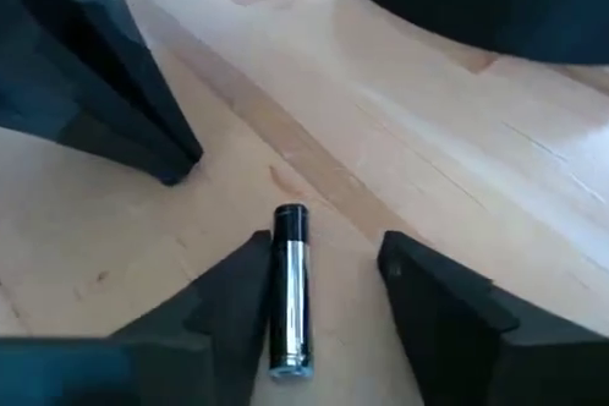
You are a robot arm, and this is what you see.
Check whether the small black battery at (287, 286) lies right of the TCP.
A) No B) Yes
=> A
